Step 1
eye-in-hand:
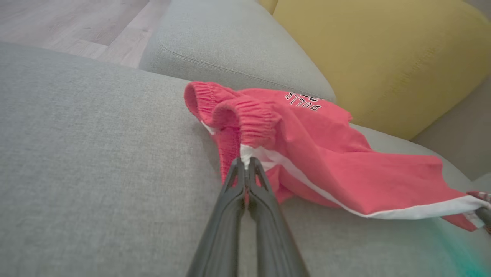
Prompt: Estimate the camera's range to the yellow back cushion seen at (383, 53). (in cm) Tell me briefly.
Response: It's 51.8 cm away.

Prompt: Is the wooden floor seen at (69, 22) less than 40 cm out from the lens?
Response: No

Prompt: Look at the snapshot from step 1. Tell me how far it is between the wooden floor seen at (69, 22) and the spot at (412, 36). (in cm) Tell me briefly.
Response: Around 147.5 cm, point to point.

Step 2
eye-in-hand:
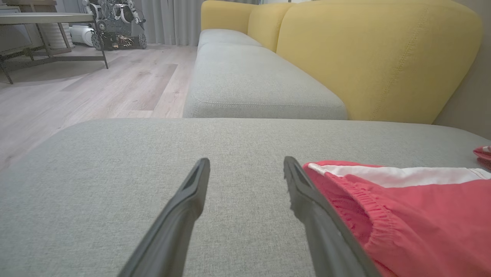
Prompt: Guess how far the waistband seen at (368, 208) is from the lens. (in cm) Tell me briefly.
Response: That's 14.5 cm.

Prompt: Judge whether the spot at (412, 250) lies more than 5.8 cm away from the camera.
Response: Yes

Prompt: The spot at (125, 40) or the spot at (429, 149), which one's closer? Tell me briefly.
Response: Going with the spot at (429, 149).

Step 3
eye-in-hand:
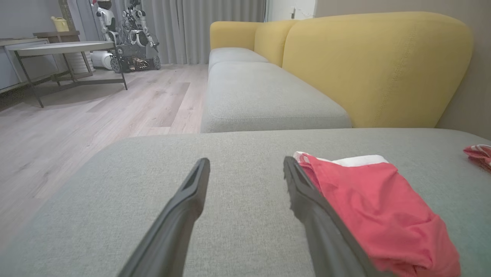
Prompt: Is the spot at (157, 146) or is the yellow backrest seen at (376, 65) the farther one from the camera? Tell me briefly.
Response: Looks like the yellow backrest seen at (376, 65).

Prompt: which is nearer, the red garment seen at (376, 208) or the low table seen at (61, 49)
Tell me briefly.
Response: Going with the red garment.

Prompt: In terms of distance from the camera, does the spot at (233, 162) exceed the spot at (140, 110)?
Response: No

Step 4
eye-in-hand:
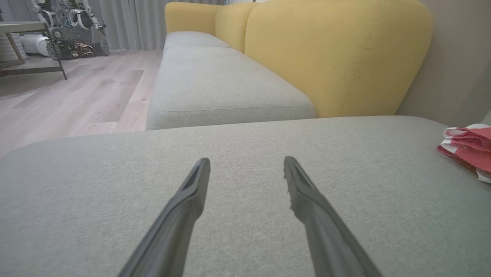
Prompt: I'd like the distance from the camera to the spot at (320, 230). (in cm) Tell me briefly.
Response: Close to 6.4 cm.

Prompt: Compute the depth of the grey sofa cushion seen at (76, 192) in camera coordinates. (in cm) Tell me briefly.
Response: About 22.1 cm.

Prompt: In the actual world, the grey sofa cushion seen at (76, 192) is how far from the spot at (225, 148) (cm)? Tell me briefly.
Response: Approximately 20.2 cm.

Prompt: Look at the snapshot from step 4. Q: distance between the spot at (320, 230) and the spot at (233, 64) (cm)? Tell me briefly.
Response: 91.1 cm

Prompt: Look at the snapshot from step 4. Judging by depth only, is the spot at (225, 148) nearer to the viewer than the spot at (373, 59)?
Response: Yes

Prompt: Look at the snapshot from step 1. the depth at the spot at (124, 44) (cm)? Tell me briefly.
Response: 96.2 cm.

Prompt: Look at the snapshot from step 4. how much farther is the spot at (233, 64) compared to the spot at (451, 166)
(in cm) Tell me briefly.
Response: It's 56.2 cm deeper.

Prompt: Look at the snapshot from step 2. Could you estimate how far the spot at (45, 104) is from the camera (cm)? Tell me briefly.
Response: It's 112.1 cm away.

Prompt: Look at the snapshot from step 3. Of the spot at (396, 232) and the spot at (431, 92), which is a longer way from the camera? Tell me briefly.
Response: The spot at (431, 92) is further.

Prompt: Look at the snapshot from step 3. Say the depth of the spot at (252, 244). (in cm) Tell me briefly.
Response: Around 21.9 cm.

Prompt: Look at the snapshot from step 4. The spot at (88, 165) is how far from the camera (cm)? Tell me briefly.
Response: 26.4 cm or so.

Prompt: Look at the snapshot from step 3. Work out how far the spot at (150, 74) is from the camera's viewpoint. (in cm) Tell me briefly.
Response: Estimated at 265.6 cm.

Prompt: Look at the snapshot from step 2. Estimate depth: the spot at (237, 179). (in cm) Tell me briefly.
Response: Its depth is about 24.2 cm.

